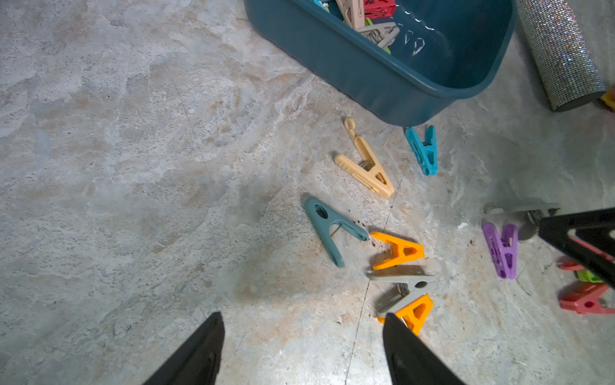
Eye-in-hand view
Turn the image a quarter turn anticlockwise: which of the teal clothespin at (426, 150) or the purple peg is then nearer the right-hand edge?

The purple peg.

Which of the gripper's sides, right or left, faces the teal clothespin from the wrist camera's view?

Right.

